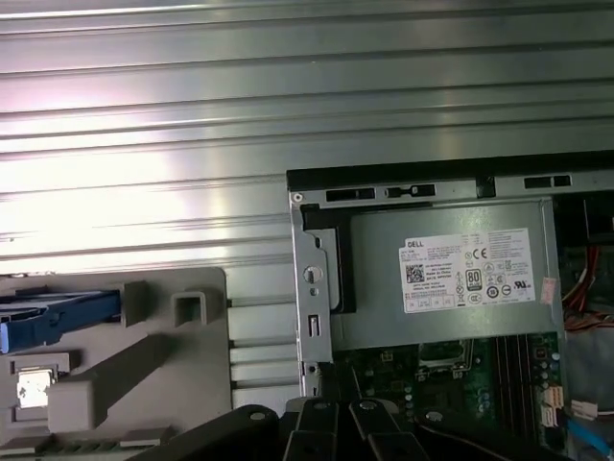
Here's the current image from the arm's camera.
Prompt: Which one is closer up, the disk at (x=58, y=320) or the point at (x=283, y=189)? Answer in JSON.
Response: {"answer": "disk at (x=58, y=320)"}

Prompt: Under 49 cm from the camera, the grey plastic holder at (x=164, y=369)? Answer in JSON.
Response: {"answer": true}

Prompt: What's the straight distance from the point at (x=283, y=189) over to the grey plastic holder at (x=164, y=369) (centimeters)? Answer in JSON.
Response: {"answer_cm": 20.6}

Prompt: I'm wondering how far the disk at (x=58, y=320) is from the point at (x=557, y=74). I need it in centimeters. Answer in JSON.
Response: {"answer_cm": 49.7}

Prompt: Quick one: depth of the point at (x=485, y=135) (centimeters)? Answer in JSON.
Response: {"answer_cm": 38.3}

